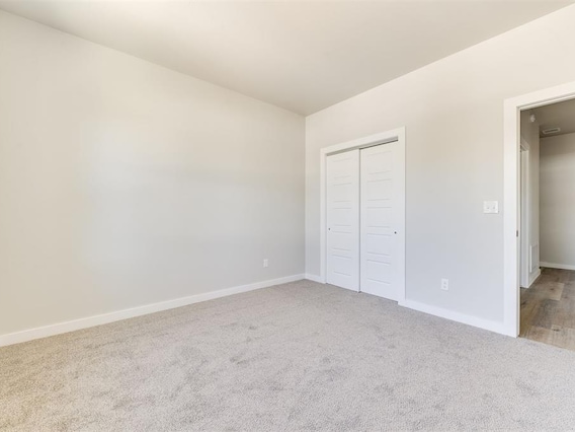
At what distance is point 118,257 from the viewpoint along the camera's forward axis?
291 centimetres

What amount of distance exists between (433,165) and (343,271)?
1.96 m

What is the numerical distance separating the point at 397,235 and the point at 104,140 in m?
3.44

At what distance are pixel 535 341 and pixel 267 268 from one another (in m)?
3.10

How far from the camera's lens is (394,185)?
340 centimetres

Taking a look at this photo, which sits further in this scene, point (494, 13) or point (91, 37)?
point (91, 37)

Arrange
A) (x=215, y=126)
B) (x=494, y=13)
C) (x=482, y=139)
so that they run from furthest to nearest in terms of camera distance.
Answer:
(x=215, y=126)
(x=482, y=139)
(x=494, y=13)

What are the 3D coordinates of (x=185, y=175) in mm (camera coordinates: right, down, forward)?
(-1243, -490, 3358)

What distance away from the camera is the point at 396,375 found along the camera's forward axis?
1.84 metres

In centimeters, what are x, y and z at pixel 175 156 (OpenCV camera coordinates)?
(-133, -71, 327)

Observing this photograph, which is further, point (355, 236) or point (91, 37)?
point (355, 236)

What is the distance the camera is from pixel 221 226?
367cm

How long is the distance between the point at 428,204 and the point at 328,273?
1.92 meters

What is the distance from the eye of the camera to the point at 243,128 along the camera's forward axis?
3.90 metres

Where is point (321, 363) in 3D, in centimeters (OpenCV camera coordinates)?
(26, 110, 201)

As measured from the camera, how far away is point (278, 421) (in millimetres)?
1449

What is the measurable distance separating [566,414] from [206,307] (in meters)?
3.08

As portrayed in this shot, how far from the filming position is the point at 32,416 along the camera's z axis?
5.00 ft

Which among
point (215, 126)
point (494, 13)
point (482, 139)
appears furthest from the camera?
point (215, 126)

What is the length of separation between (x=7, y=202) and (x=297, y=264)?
11.4ft

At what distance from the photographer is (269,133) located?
421 cm

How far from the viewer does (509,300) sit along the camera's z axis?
243 cm
